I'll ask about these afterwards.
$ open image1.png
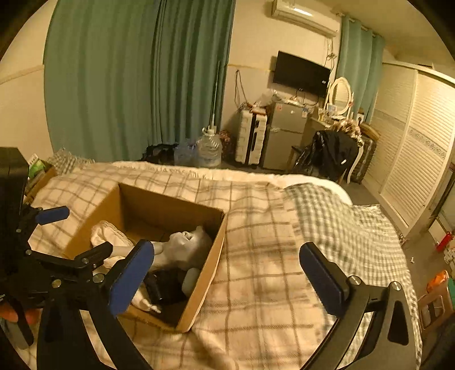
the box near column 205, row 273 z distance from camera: 20.5 centimetres
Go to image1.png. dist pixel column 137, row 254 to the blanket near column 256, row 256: 23.7 centimetres
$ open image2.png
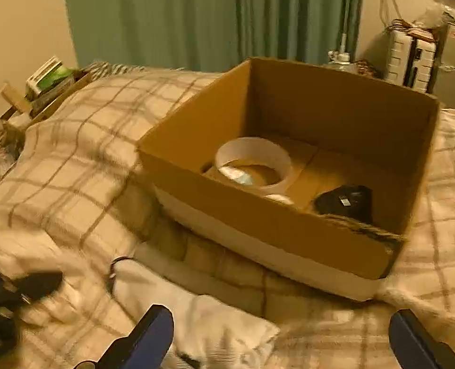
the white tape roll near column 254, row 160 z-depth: 33.7 centimetres
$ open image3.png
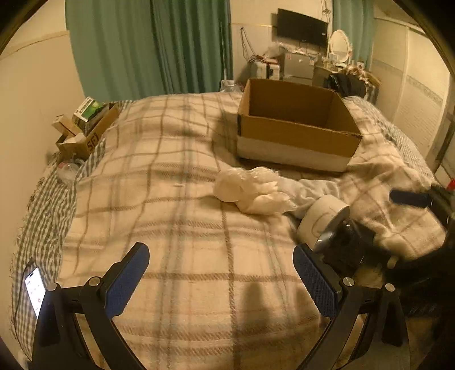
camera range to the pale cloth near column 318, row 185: 21.9 centimetres
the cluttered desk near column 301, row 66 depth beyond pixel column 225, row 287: 133.0 centimetres
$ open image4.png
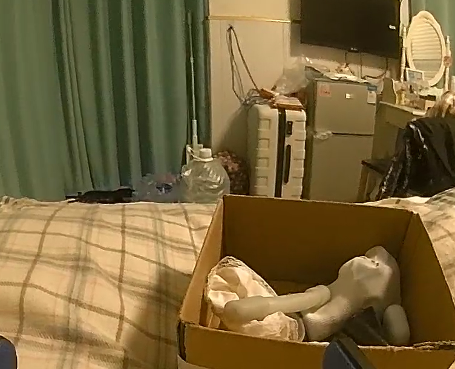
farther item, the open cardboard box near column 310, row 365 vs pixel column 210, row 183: pixel column 210, row 183
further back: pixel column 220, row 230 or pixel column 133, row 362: pixel column 220, row 230
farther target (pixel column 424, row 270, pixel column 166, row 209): pixel column 166, row 209
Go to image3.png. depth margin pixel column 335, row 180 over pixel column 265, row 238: 11.2 centimetres
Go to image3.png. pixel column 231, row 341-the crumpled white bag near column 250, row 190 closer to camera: pixel column 231, row 341
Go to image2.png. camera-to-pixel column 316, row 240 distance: 16.9 centimetres
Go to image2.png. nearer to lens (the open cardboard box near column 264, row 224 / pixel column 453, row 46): the open cardboard box near column 264, row 224
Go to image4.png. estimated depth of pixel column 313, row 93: 200.6 centimetres
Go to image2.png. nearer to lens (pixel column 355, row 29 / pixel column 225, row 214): pixel column 225, row 214
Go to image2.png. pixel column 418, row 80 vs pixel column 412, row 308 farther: pixel column 418, row 80
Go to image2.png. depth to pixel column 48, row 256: 15.5 centimetres
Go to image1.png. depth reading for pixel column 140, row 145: 184.9 centimetres
